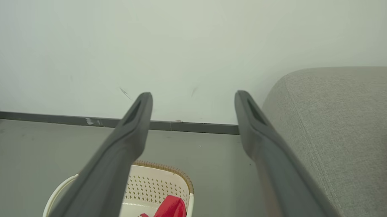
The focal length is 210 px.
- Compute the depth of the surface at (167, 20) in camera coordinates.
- 56.0 cm.
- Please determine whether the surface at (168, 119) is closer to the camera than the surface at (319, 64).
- No.
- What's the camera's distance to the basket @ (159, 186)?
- 54.9 cm.
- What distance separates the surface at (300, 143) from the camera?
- 33.3 cm.
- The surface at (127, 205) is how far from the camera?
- 59.3 cm.
